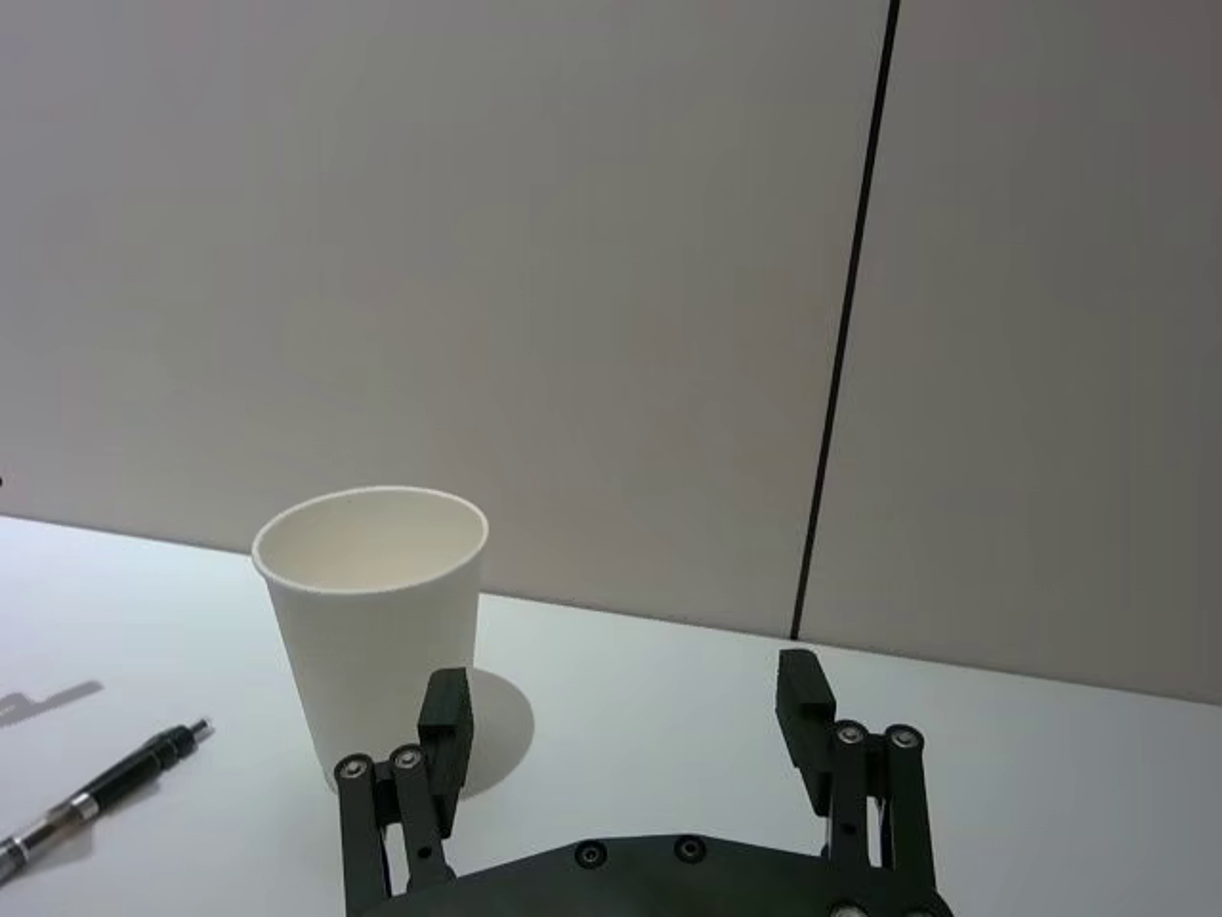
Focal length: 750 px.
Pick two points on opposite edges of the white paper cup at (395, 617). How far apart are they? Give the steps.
Real size ≈ 7.6 cm
Edges: (287, 653), (478, 590)
Apparent size = sqrt((478 - 287)^2 + (653 - 590)^2) = 201 px
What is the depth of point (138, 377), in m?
0.469
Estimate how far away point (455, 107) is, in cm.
36.0
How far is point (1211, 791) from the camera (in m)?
0.346
